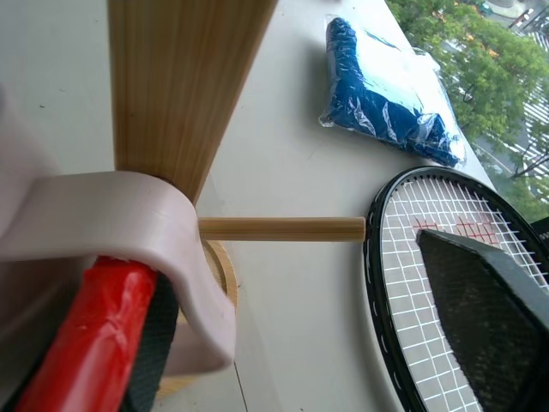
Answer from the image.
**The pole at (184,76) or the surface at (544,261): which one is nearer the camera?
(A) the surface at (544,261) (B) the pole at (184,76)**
B

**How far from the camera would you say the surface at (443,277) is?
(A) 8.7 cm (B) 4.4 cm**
A

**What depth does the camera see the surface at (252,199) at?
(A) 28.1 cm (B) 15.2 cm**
A

